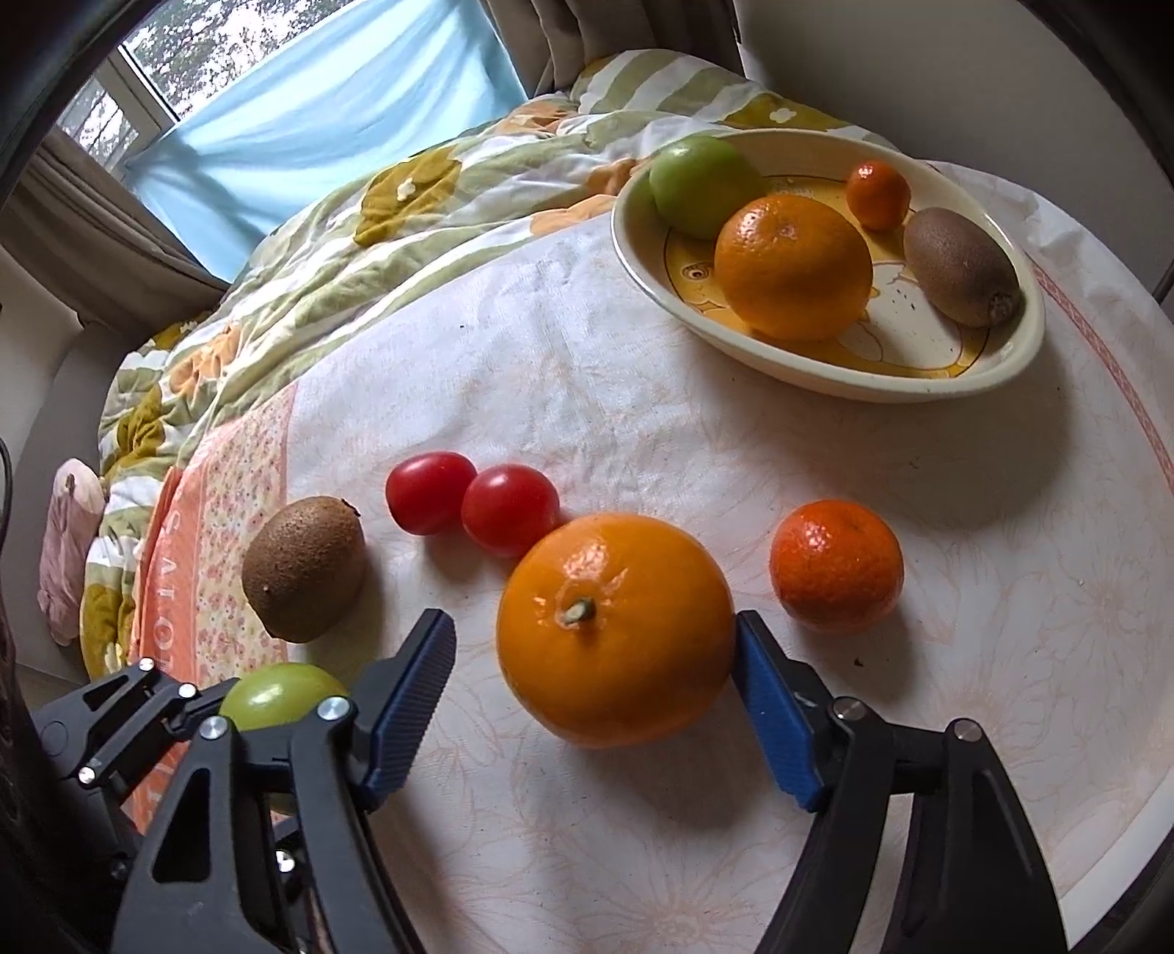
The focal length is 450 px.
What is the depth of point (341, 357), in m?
0.242
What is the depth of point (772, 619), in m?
0.125
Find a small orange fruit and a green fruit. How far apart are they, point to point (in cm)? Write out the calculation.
Small orange fruit: at (617, 610), depth ≈ 9.1 cm
Green fruit: at (698, 177), depth ≈ 14.8 cm
Offset in the image plane ≈ 16.3 cm
Depth offset = 14.8 − 9.1 = 5.7 cm
Distance = √(offset in the image plane² + depth offset²) = √(16.3² + 5.7²) = 17.3 cm
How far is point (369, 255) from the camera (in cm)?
62.5
